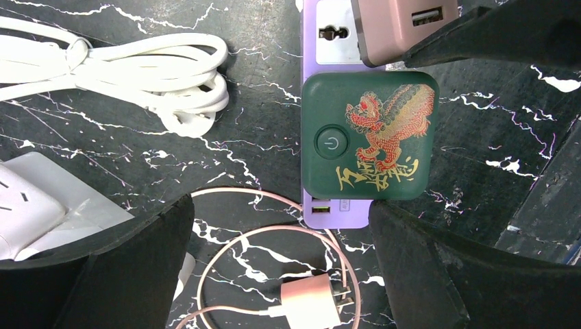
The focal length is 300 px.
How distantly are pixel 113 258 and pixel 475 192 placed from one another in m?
0.248

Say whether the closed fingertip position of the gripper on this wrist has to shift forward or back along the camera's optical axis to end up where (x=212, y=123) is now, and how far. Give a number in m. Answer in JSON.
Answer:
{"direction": "forward", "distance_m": 0.048}

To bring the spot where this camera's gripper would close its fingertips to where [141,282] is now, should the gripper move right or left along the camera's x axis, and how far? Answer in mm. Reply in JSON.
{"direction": "left", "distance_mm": 45}

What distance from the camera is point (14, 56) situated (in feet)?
0.554

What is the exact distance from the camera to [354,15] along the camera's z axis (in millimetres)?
152

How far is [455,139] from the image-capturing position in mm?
217

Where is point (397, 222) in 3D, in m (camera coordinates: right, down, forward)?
(0.043, 0.021, 0.112)

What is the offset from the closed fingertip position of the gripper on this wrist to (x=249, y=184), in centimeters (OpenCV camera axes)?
(-2.5, -0.4, 8.4)

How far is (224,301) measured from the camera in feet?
0.896

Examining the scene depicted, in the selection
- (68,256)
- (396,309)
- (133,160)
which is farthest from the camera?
(133,160)

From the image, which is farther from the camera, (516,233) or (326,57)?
(516,233)

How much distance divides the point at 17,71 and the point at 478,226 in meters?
0.339

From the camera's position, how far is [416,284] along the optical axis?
96mm

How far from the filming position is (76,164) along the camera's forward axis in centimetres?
23.0

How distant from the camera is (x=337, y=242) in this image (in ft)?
0.809

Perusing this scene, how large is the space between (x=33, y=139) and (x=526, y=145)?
37.3 centimetres

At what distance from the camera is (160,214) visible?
0.112 meters

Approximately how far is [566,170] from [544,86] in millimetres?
73

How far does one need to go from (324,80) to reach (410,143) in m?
0.045

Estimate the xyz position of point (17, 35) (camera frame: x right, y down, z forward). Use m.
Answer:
(-0.182, -0.089, 0.199)

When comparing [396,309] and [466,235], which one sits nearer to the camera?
[396,309]

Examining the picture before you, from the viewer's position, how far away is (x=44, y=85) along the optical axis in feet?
0.584

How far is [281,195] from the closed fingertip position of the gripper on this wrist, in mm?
86

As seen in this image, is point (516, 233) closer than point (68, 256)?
No

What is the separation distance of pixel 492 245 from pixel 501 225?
0.019 m

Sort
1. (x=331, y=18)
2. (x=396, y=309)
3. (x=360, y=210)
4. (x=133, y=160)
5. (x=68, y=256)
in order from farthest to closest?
1. (x=133, y=160)
2. (x=360, y=210)
3. (x=331, y=18)
4. (x=396, y=309)
5. (x=68, y=256)

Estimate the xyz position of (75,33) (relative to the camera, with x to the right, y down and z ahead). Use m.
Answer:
(-0.142, -0.091, 0.198)
